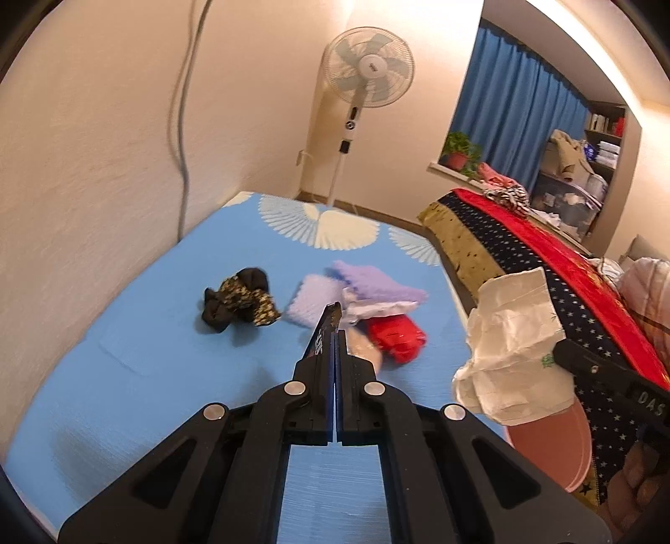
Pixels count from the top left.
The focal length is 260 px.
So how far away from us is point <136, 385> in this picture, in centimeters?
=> about 15.8 cm
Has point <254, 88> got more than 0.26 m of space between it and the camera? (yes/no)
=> yes
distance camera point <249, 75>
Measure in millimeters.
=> about 364 mm
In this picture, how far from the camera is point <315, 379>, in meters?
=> about 0.086 m
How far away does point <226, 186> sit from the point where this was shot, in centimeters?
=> about 48.2 cm
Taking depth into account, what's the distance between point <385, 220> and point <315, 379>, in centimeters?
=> about 160.6 cm
